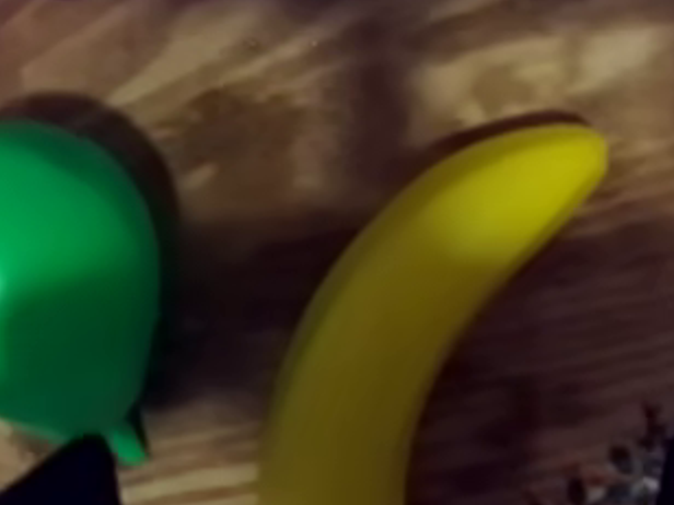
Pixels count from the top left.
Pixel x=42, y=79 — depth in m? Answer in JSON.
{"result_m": 0.198}

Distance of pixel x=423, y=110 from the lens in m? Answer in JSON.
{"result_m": 0.185}

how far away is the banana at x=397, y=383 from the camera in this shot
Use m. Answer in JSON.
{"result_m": 0.163}

